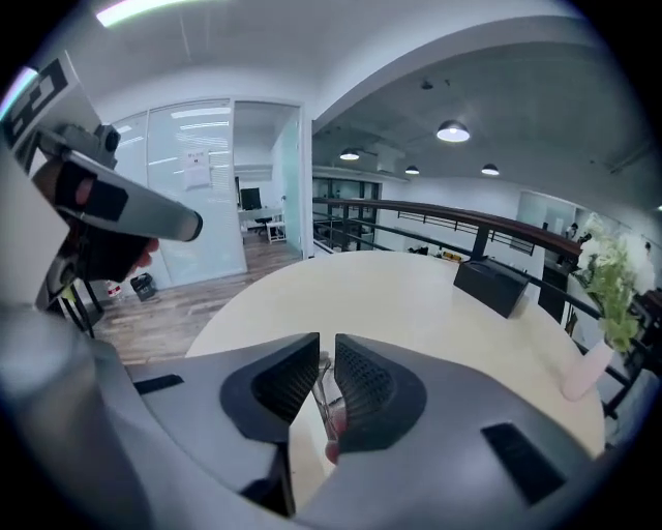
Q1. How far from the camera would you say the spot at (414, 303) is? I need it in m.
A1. 0.4 m.

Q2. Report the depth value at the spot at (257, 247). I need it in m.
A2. 3.1 m.

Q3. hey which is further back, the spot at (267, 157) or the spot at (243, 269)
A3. The spot at (267, 157).

